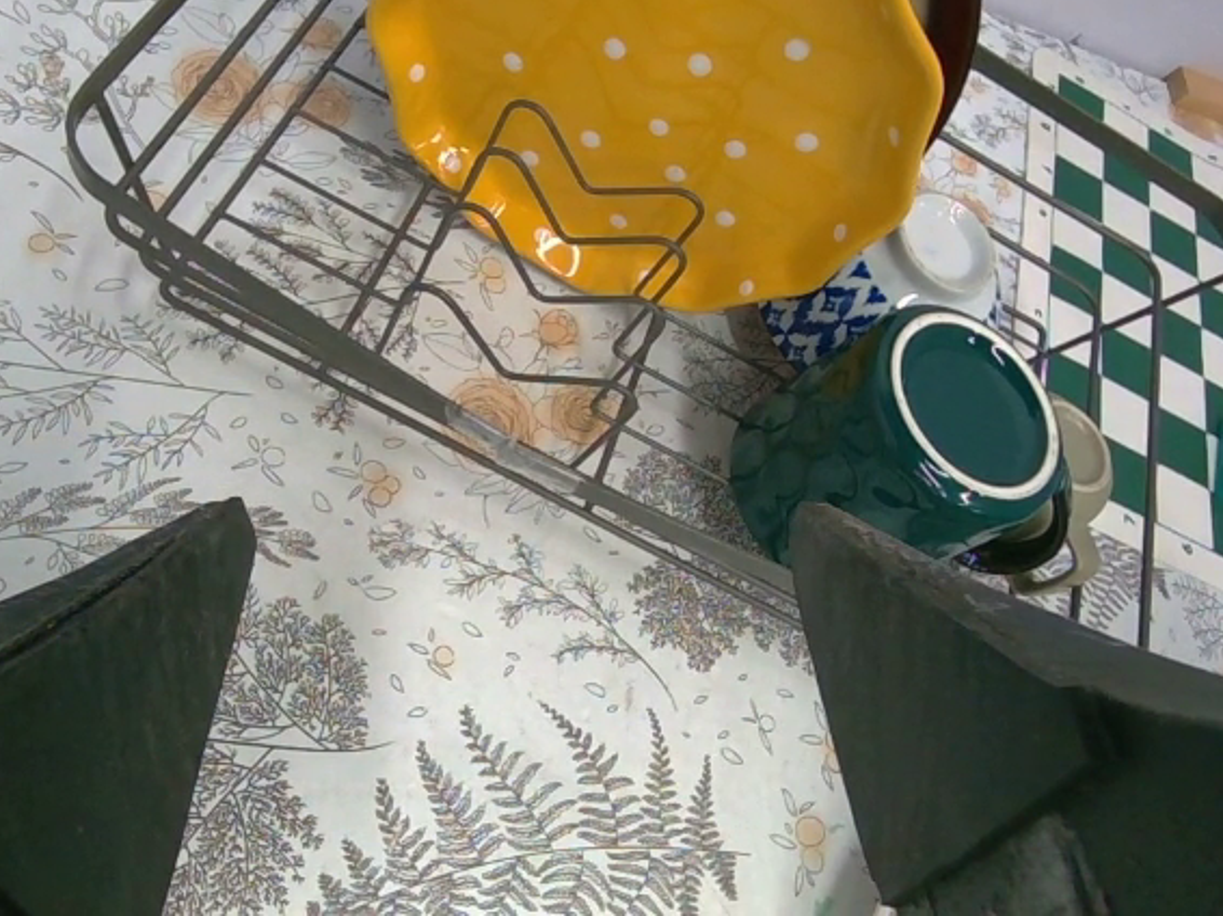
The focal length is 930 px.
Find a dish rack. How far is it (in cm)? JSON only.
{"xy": [277, 117], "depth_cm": 39.3}
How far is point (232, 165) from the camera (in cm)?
37.8
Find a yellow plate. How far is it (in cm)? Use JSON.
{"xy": [679, 7], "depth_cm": 29.4}
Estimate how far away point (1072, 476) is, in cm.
35.6
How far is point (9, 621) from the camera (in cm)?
9.3
